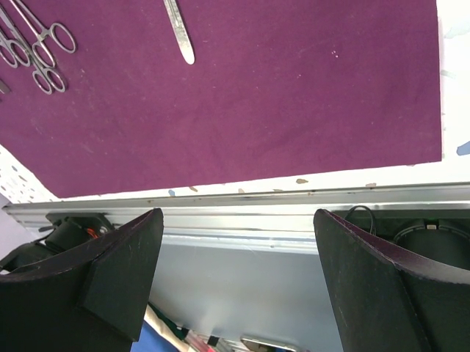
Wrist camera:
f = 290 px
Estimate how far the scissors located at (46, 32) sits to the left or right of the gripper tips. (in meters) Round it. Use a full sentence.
Measured left/right from the fingertips, the scissors located at (46, 32) sits 0.19m to the left.
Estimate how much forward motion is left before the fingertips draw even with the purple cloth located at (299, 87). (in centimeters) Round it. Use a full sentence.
The purple cloth located at (299, 87) lies ahead of the gripper tips, along the gripper axis, by 12cm.
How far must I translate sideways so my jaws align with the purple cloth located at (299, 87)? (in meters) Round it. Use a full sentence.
Relative to the jaws, the side-to-side position of the purple cloth located at (299, 87) is 0.05m to the right.
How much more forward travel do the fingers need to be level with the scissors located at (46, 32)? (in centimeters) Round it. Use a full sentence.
Along where the gripper points, the separation between its tips and the scissors located at (46, 32) is 21cm.
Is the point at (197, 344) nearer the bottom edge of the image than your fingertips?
Yes.
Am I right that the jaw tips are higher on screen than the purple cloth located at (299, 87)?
No.
